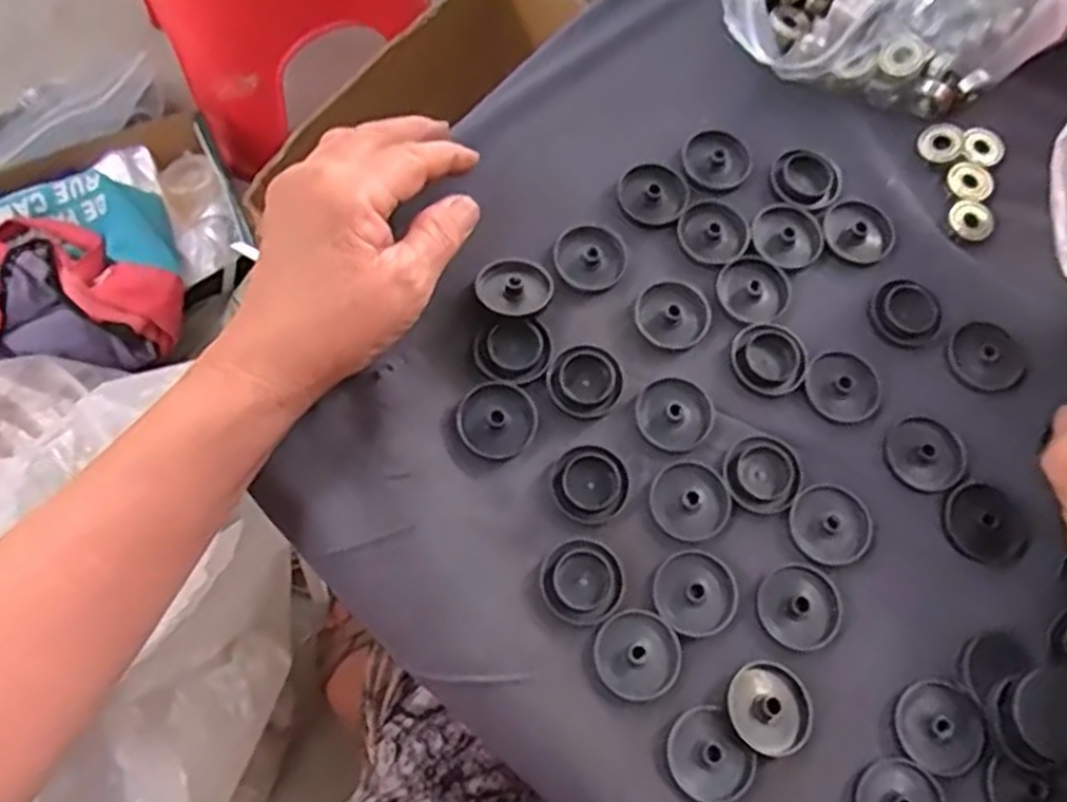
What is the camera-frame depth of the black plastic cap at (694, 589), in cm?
33.5
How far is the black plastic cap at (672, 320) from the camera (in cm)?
37.6
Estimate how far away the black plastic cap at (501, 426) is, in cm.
35.5
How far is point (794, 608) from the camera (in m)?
0.333
